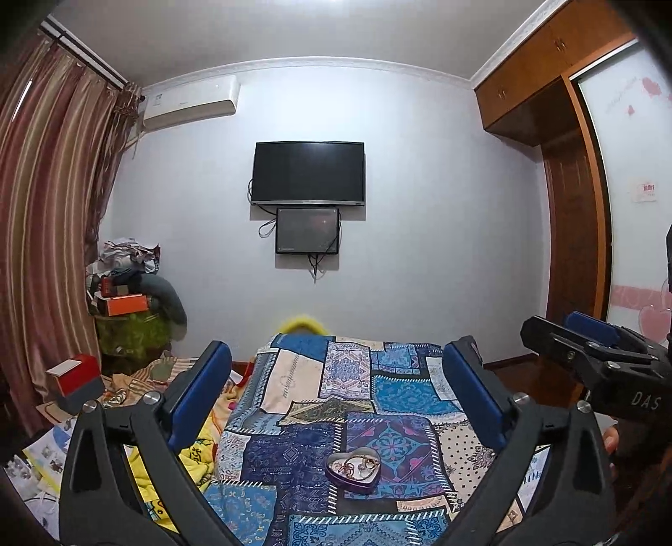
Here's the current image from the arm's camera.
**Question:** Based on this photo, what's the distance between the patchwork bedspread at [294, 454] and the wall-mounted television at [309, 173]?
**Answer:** 1.53 meters

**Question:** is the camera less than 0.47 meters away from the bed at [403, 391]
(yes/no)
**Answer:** no

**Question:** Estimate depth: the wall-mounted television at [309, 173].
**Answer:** 1.58 meters

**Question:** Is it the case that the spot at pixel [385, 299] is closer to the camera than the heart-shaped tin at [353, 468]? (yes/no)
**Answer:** no

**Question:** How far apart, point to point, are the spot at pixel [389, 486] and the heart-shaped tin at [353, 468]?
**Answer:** 0.07 meters

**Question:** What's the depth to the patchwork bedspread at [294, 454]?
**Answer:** 0.40 meters

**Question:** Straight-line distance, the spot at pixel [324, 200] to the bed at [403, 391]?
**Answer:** 1.21 meters

